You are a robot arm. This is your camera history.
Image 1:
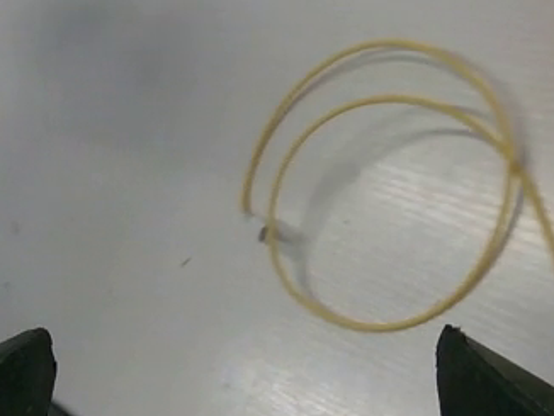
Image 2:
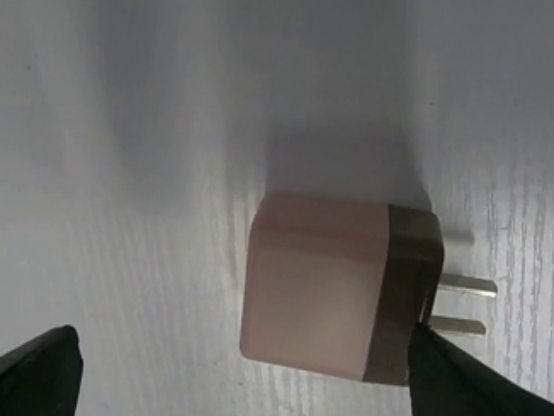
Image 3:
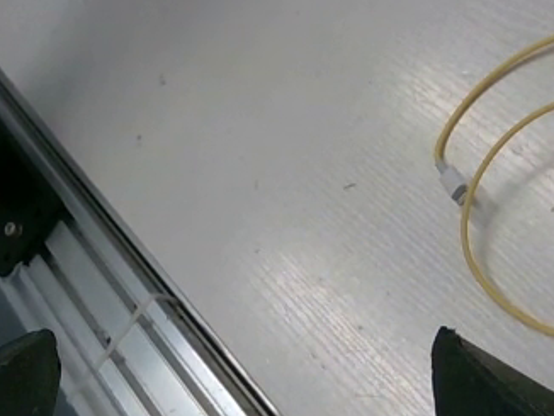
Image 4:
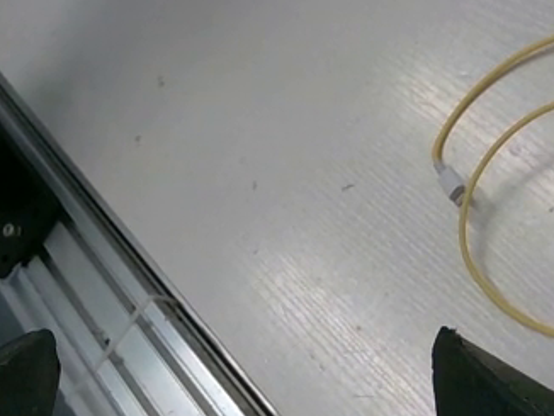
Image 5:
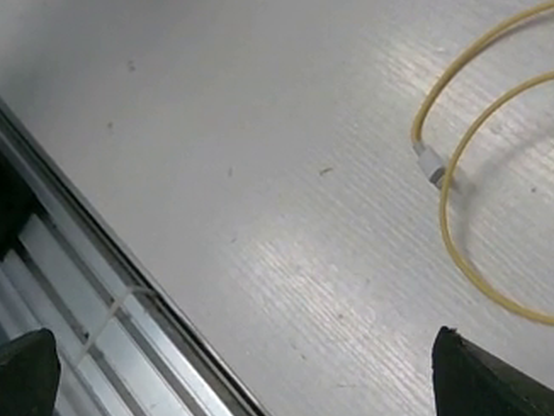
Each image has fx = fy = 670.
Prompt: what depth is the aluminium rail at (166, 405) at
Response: ~35.3 cm

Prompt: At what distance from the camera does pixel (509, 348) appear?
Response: ~27.2 cm

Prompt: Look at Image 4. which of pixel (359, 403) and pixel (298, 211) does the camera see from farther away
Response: pixel (298, 211)

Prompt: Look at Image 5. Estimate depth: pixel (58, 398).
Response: ~39.3 cm

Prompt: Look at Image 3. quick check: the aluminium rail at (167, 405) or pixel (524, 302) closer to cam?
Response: pixel (524, 302)

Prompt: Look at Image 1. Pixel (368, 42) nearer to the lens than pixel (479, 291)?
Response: no

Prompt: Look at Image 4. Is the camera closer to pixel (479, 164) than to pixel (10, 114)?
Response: yes

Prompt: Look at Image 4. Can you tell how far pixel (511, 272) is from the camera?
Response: ~29.2 cm

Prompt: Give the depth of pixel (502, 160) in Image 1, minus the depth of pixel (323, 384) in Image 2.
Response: 8.4 cm

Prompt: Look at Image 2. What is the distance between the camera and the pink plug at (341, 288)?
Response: ~15.2 cm

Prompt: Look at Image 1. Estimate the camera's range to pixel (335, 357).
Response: ~30.2 cm

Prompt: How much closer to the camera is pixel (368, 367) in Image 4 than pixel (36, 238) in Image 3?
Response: 14.4 cm

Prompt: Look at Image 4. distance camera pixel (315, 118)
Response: ~37.1 cm

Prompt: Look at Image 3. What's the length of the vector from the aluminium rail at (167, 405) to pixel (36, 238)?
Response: ~16.5 cm

